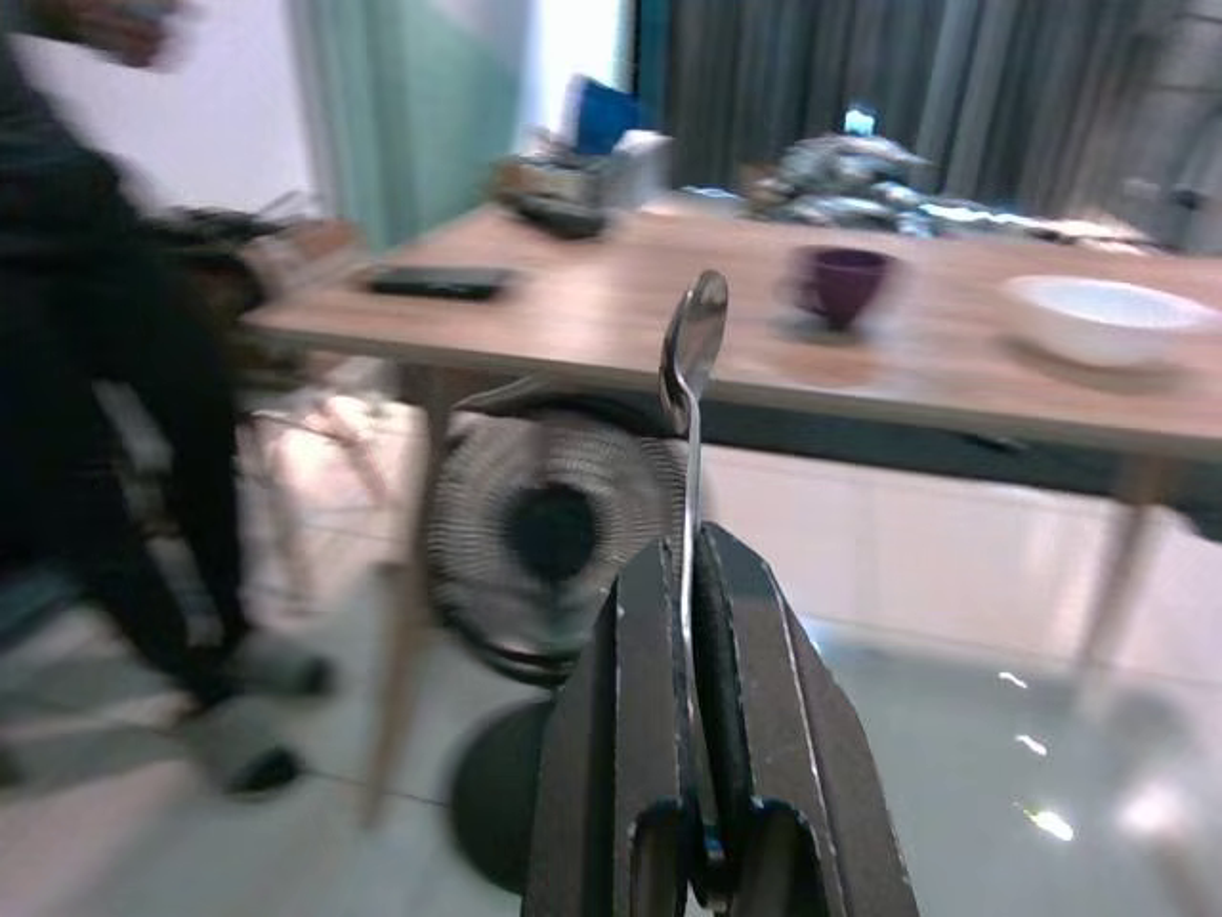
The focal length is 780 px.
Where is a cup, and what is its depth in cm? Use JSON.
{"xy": [837, 281], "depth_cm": 74.3}
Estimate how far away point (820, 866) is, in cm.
6.3
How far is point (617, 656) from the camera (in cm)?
8.1
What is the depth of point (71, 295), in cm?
91.9
